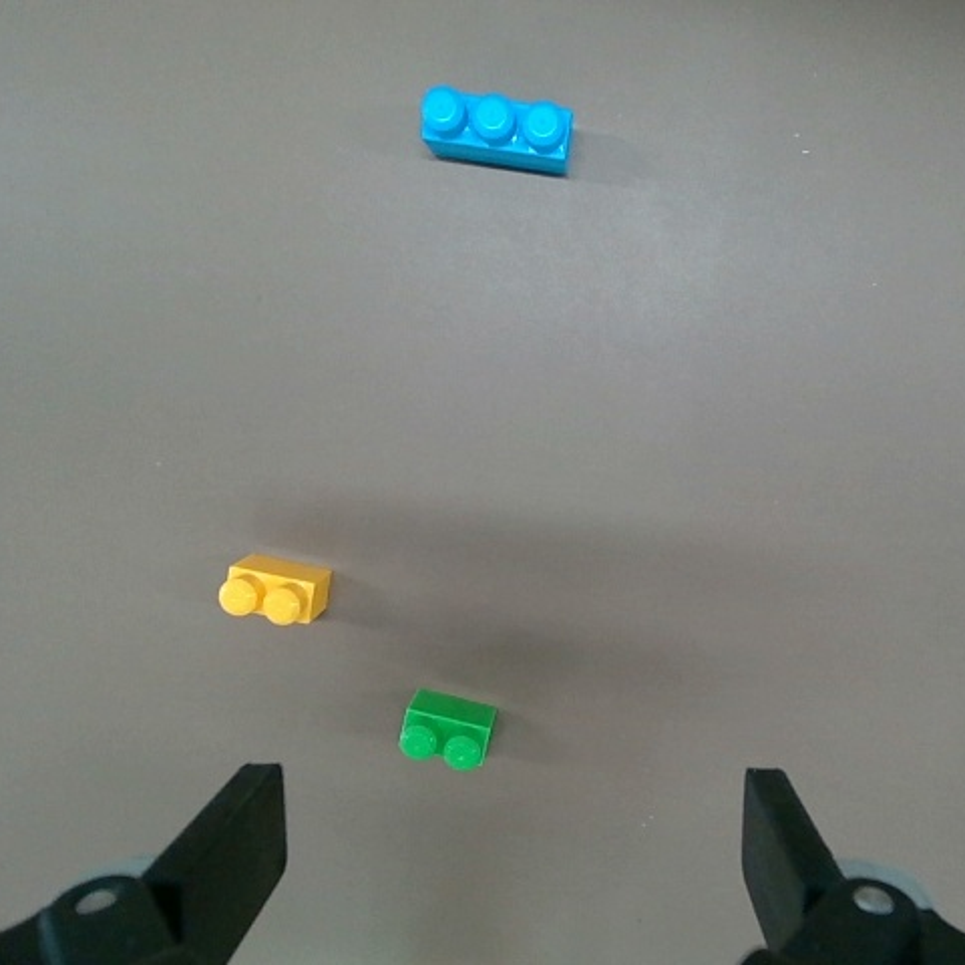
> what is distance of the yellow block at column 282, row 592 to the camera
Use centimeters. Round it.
54 centimeters
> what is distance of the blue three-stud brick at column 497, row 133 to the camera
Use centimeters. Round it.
49 centimeters
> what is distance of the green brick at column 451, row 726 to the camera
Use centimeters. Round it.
56 centimeters
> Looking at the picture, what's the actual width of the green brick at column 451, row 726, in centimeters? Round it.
6 centimeters
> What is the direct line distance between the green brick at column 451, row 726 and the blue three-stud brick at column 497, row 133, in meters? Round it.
0.40 meters
